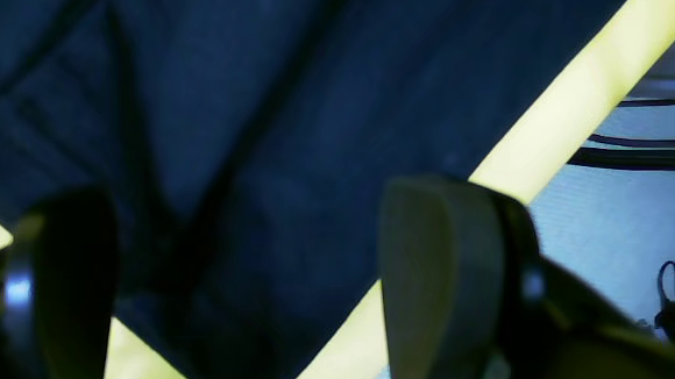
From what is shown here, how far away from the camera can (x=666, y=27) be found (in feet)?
0.82

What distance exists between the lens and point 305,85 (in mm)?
180

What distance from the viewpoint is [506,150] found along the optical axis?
0.22m

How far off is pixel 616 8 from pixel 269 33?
125 mm

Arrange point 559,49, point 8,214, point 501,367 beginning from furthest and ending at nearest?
point 559,49 → point 8,214 → point 501,367

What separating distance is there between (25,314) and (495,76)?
0.552 feet

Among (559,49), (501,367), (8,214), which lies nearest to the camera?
(501,367)

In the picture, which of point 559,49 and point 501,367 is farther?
point 559,49

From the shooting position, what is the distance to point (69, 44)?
0.15 m

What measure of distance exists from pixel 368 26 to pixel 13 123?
0.10m

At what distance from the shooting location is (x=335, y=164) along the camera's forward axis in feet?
0.62

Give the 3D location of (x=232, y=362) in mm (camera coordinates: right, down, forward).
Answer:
(-32, 53, 187)

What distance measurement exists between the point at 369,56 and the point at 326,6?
0.76 inches

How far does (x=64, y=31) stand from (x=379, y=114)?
0.09m

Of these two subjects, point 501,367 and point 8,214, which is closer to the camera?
point 501,367

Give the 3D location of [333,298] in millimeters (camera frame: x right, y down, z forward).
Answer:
(-2, 35, 199)

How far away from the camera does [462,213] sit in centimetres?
8.7

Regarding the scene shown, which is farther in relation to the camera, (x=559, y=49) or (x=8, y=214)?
(x=559, y=49)

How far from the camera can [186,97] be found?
0.539ft

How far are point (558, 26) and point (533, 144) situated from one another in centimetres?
3.9

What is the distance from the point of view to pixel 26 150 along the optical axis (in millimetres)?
147

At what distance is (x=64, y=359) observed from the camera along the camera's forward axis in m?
0.09

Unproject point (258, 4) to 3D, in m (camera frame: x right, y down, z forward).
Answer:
(-0.021, -0.048, 0.169)
